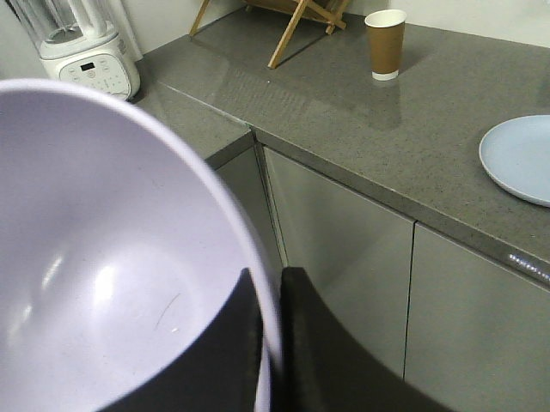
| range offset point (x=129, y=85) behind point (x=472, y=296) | 36.6 centimeters |
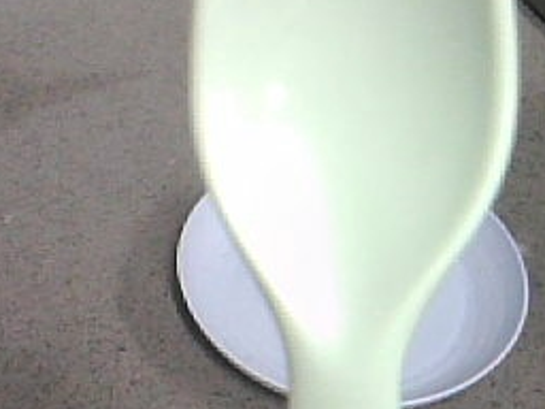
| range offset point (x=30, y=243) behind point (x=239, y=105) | 55.1 centimeters |
